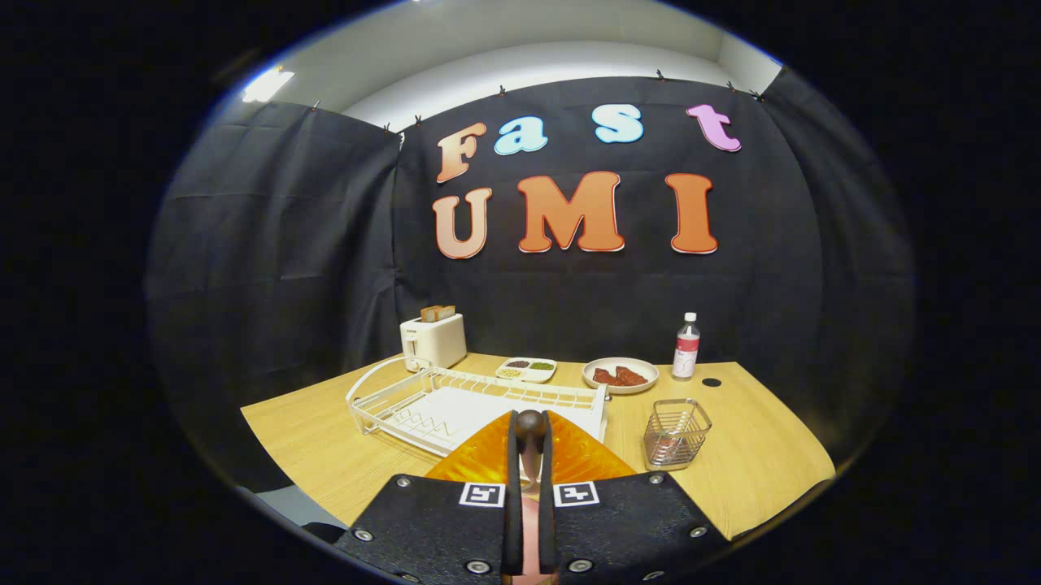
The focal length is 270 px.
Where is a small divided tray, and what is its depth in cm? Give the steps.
Pixel: (527, 370)
Opposite edges: (498, 368), (554, 372)
Apparent span = √((554 - 498)² + (372 - 368)²) = 56 px
True span ≈ 15.2 cm
Distance from the camera = focal length × true span / apparent span = 270 × 15.2 / 56 = 73.3 cm
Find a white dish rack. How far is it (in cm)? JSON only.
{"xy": [455, 406], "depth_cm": 48.0}
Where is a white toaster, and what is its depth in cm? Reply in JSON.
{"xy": [433, 340], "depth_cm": 65.8}
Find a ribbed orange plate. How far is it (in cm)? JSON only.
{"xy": [480, 459], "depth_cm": 9.1}
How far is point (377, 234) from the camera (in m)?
1.030
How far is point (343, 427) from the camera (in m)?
0.359
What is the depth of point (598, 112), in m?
0.717
